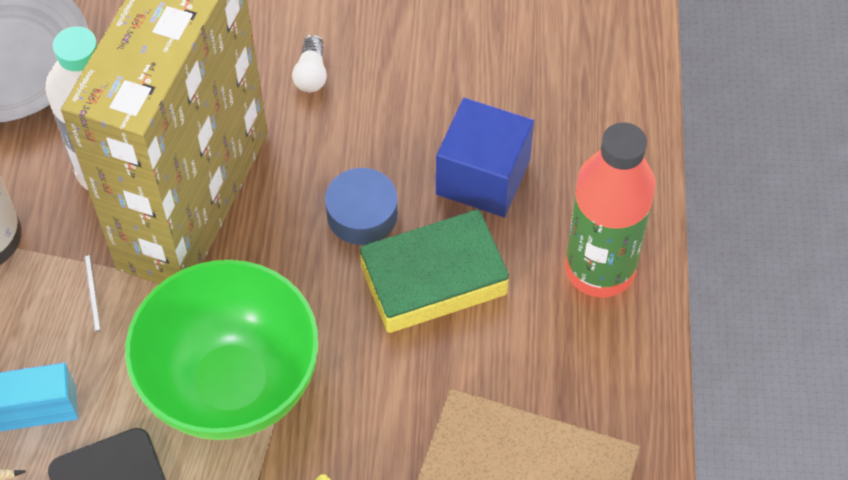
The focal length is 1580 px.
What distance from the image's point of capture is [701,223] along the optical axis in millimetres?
2059

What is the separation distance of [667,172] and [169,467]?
448 mm

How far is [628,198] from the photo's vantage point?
108.3 centimetres

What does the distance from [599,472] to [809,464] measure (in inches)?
34.30

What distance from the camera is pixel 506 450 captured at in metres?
1.10

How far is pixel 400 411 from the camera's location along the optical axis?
45.14 inches

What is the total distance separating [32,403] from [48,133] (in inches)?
10.21

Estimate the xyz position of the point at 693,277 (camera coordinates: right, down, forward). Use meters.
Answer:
(0.344, 0.048, 2.018)

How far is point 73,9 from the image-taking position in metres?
1.30

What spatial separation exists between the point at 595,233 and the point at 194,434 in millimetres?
312

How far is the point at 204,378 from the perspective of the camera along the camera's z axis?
3.785 feet

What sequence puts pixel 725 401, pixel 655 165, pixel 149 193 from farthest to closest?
pixel 725 401 > pixel 655 165 > pixel 149 193

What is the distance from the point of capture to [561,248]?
3.985ft

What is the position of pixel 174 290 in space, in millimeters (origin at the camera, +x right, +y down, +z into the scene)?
(-180, 36, 1143)

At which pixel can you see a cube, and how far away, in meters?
[484, 157], 1.188 meters

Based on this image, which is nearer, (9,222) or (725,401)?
(9,222)

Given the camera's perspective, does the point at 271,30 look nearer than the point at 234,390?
No

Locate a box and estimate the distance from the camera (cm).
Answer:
(167, 128), 104.7 cm

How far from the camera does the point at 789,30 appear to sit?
221.7 centimetres
